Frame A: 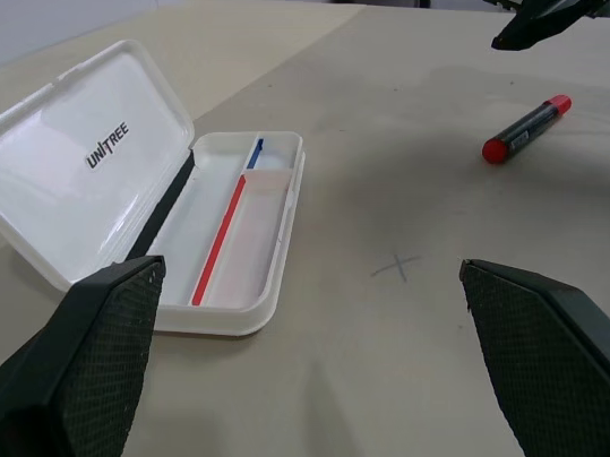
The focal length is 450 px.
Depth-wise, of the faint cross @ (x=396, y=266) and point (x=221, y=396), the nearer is point (x=221, y=396).
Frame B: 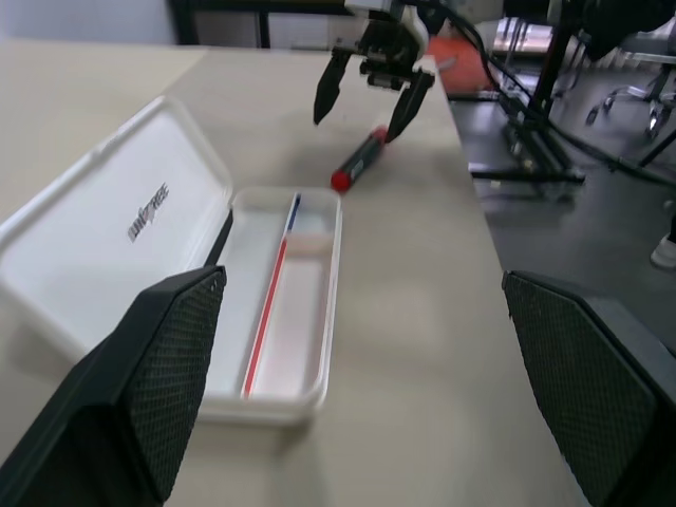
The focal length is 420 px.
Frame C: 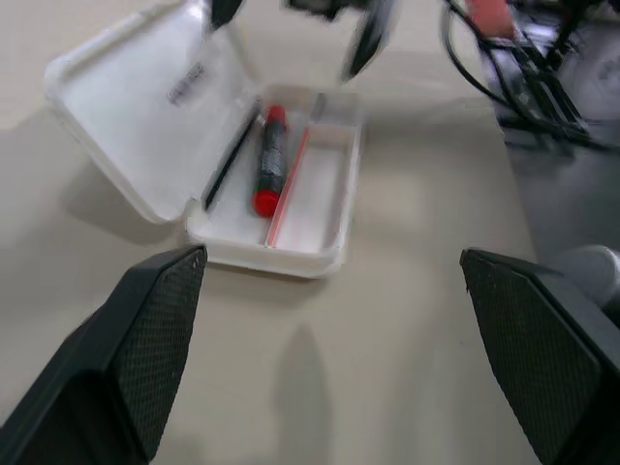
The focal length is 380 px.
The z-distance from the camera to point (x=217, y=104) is 0.267 m.
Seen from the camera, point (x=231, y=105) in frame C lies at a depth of 0.285 m.
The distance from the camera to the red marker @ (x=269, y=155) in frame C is 0.257 m.
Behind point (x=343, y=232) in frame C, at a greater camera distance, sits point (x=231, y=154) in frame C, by 0.058 m.
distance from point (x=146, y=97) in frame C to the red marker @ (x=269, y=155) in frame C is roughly 0.083 m
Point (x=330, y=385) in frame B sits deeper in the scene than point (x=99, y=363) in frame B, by 0.152 m.
